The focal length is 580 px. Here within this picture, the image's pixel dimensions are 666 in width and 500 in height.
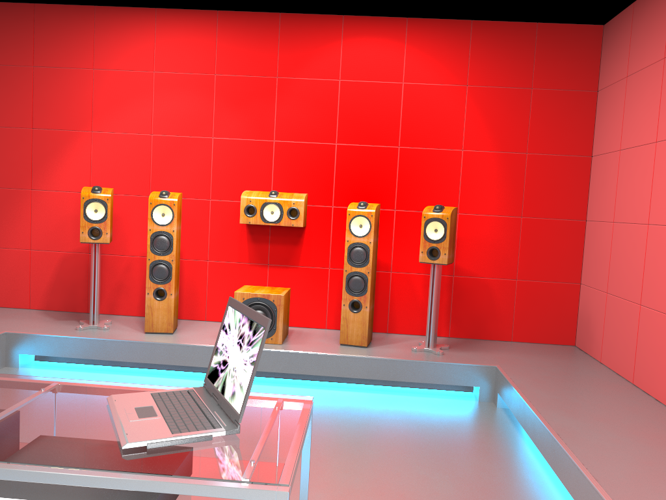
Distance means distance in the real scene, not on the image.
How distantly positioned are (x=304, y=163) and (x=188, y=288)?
4.59 ft

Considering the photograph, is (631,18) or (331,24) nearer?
(631,18)

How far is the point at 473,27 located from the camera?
447cm

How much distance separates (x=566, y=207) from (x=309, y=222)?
2.03m

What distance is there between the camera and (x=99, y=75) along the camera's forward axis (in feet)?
15.3

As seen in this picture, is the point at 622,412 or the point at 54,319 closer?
the point at 622,412

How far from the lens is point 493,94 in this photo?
4502 mm

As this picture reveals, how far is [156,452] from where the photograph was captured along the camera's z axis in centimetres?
129

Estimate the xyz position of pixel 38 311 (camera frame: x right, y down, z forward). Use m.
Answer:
(-2.45, 0.51, 4.78)

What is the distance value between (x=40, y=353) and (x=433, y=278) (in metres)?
2.82

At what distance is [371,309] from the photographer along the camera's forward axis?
4.21 metres

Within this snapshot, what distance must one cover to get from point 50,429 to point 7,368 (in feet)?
10.2

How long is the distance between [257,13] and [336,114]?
101cm

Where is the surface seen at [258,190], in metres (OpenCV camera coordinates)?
(-0.60, -0.48, 4.66)

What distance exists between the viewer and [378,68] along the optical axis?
454 cm

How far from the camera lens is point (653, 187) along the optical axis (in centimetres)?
350

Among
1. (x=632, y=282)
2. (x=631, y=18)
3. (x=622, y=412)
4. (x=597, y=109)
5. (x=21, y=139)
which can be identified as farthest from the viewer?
(x=21, y=139)

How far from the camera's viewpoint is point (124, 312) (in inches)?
189

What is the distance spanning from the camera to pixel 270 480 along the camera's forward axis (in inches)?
46.7

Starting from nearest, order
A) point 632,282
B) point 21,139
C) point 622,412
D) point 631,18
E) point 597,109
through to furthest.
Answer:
point 622,412 → point 632,282 → point 631,18 → point 597,109 → point 21,139

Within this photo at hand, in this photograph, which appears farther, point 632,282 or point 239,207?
point 239,207

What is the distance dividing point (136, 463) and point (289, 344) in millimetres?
2920

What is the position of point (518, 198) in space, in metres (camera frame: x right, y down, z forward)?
(1.46, -0.41, 4.55)
